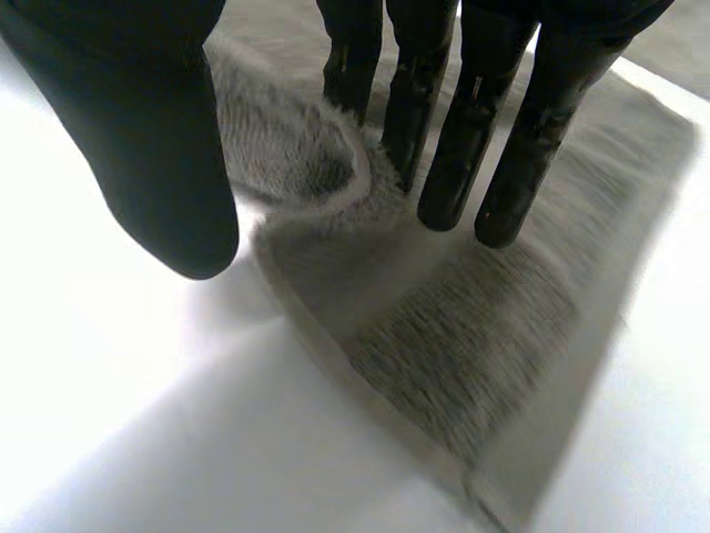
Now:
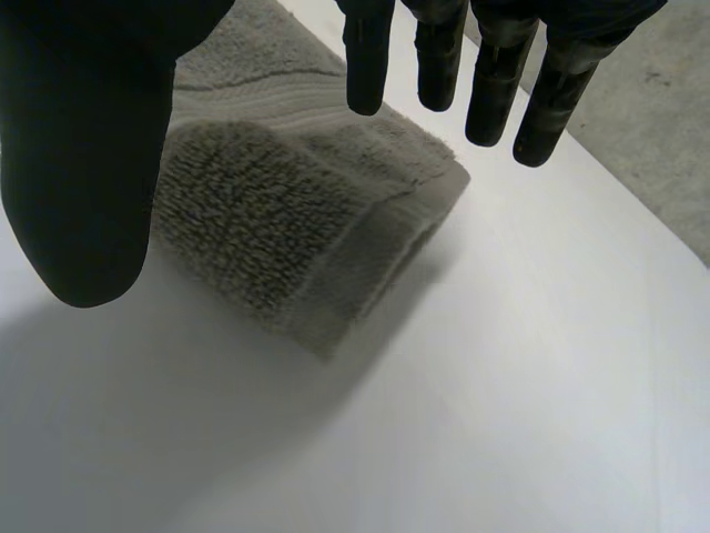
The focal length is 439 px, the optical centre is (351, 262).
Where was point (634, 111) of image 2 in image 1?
out of view
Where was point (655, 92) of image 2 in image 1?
out of view
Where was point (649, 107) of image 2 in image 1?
out of view
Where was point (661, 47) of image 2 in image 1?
out of view
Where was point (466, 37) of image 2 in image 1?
[644, 70]
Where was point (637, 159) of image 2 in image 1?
out of view
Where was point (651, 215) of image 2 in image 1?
out of view
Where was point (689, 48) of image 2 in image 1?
out of view
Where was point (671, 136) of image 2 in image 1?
out of view
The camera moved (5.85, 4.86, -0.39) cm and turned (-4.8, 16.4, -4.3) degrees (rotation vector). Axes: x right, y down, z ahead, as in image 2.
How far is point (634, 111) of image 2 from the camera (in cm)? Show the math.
Same point in image 1: out of view, so can't triangulate
Estimated depth ≈ 54.5 cm
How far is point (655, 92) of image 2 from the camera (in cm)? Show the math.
Same point in image 1: out of view, so can't triangulate
Estimated depth ≈ 52.8 cm
